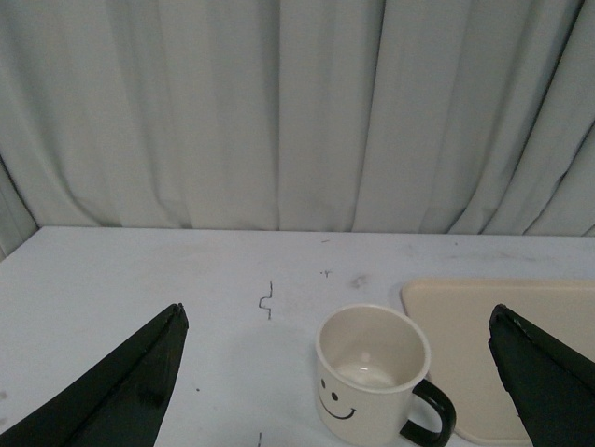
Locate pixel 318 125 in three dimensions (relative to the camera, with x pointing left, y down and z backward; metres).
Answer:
(-0.028, -0.129, -0.494)

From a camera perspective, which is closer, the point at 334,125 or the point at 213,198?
the point at 334,125

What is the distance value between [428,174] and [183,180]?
0.358 m

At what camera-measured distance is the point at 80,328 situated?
0.429 metres

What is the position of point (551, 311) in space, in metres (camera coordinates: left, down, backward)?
(-0.323, 0.112, -0.469)

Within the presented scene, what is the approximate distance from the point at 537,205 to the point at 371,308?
39.7cm

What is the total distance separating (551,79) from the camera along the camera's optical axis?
47.2 centimetres

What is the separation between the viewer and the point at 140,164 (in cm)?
53.2

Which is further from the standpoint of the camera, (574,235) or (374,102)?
(574,235)

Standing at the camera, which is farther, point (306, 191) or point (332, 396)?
point (306, 191)

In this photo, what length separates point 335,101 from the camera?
1.559 ft

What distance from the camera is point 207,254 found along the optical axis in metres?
0.563

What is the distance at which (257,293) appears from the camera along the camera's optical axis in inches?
19.23

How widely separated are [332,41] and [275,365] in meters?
0.369

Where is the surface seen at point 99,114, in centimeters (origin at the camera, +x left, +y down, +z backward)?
(26.0, -14.3, -48.7)

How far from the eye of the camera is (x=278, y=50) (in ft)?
1.480

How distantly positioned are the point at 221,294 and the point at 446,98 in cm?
38.2

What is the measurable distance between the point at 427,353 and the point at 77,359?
1.159 ft

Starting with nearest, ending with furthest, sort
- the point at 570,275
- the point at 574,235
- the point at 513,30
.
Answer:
1. the point at 513,30
2. the point at 570,275
3. the point at 574,235

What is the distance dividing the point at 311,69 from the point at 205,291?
12.21 inches

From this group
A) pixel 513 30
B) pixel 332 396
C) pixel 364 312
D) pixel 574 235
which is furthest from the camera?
pixel 574 235

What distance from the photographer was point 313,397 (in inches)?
14.01

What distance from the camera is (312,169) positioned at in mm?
536
